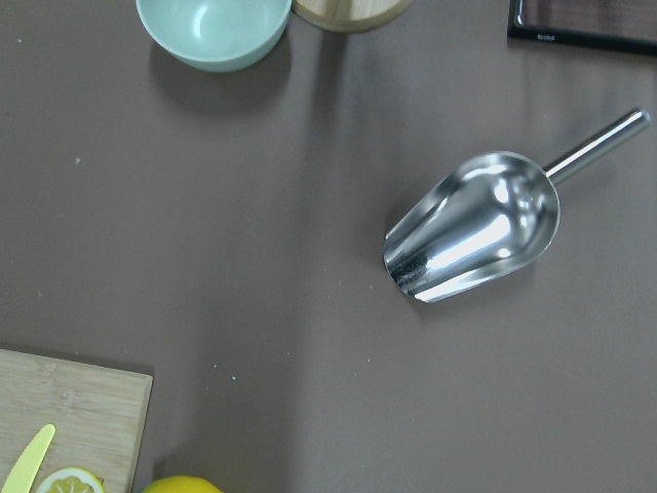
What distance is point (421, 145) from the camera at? Approx. 43.8 cm.
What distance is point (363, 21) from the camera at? Approx. 44.7 cm.
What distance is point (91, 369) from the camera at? Approx. 40.2 cm.
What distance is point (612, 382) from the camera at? Approx. 40.5 cm.
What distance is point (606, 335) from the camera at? Approx. 41.1 cm.
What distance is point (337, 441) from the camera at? Approx. 40.3 cm.
